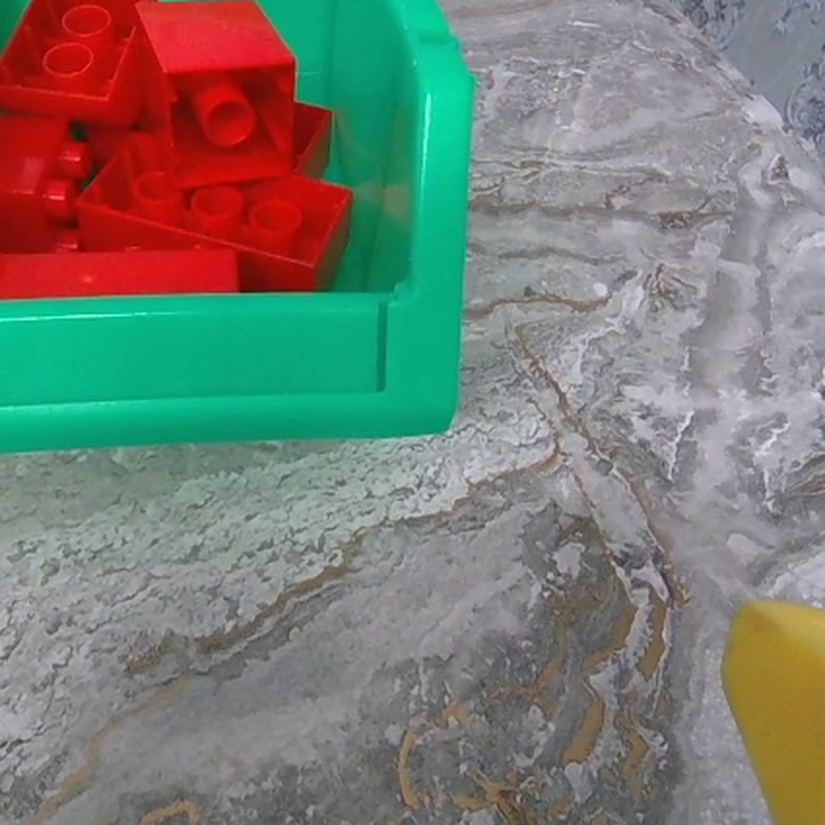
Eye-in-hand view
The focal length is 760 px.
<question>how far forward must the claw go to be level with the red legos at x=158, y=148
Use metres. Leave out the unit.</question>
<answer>0.127</answer>
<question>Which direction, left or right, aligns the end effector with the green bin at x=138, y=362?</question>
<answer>left</answer>
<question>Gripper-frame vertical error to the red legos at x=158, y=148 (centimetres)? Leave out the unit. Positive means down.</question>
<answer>-3.9</answer>
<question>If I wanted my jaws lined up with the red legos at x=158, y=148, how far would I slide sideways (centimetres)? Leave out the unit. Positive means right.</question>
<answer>-4.8</answer>
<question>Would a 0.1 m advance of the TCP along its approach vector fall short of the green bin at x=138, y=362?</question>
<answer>No.</answer>
